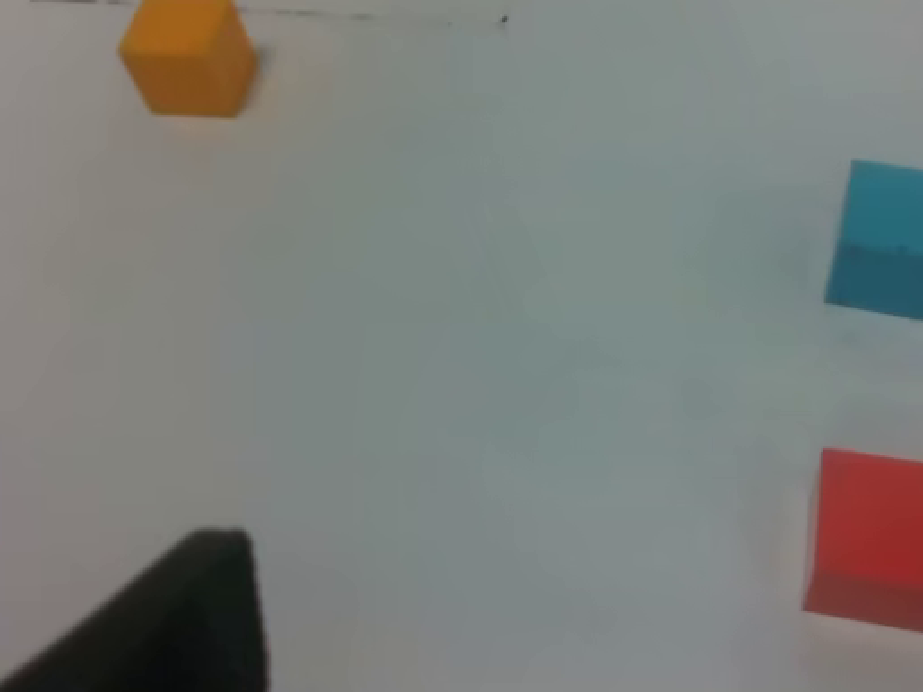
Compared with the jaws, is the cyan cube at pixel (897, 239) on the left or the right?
right
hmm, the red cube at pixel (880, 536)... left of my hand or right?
right
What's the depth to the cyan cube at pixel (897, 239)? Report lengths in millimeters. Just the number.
379
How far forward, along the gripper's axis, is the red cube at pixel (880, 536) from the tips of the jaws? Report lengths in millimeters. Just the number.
168
